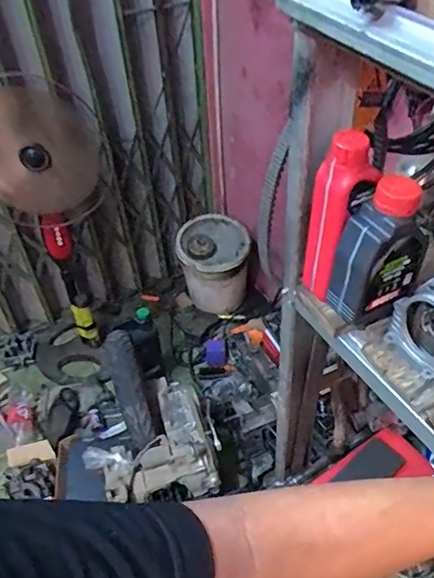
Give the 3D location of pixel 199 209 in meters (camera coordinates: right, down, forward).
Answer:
(-0.063, -0.322, 2.305)

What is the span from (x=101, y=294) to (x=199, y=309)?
45.6 cm

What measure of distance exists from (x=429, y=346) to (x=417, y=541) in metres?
0.334

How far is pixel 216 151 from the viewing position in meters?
2.128

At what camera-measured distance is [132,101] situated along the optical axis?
6.206ft

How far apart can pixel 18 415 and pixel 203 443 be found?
815 millimetres

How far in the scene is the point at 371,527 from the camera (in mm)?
369

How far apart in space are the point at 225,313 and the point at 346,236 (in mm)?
1548

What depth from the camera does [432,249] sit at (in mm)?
841

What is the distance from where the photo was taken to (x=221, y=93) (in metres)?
1.977

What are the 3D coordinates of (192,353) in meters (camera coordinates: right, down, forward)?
(-0.096, 0.268, 2.115)

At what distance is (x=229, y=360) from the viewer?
6.566ft

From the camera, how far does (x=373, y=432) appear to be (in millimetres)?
1154

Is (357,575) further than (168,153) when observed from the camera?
No

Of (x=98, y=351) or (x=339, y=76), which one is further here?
(x=98, y=351)

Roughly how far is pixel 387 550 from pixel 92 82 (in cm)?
155.1

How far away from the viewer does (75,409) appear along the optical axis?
73.34 inches

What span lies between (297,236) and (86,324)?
4.769 feet

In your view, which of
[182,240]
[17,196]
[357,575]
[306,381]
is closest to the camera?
[357,575]

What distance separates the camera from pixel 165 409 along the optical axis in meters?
1.539

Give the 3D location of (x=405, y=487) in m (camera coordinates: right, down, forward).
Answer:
(0.155, 0.162, 0.390)

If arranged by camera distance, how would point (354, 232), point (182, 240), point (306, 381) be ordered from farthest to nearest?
point (182, 240), point (306, 381), point (354, 232)

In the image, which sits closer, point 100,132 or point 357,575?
point 357,575
